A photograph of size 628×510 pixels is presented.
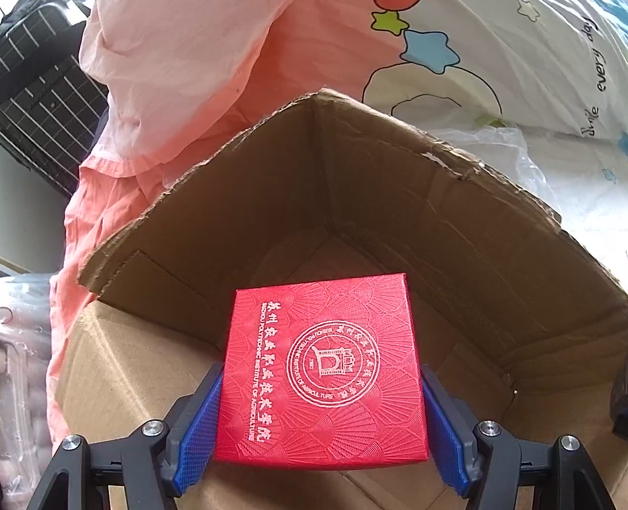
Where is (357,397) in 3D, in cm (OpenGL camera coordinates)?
(1.3, -4.3, -8.4)

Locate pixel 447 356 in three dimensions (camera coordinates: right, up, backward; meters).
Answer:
(0.110, -0.081, -0.220)

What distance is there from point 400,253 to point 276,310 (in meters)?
0.135

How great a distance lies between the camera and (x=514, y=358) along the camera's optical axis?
0.616 ft

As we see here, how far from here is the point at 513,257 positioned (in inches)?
5.16

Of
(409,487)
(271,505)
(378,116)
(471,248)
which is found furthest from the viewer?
(409,487)

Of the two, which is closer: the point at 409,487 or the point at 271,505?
the point at 271,505

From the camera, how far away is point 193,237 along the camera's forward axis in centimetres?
15.5

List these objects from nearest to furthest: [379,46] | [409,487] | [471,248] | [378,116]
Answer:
[378,116]
[471,248]
[409,487]
[379,46]

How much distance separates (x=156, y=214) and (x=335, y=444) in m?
0.120

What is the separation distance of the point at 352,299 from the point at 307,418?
0.044m

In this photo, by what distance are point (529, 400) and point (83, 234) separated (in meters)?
0.488

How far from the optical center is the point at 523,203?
108mm

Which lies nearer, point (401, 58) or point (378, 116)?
point (378, 116)

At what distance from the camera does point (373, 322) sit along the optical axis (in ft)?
0.325

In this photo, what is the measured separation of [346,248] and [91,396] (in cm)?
22.2

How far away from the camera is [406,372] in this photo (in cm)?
8.6

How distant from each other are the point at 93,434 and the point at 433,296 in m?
0.241

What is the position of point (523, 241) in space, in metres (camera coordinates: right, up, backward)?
(0.099, 0.009, -0.119)

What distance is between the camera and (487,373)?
0.209 m

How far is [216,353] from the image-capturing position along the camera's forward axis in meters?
0.223

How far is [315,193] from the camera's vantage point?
222 mm

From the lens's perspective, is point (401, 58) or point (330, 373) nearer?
point (330, 373)
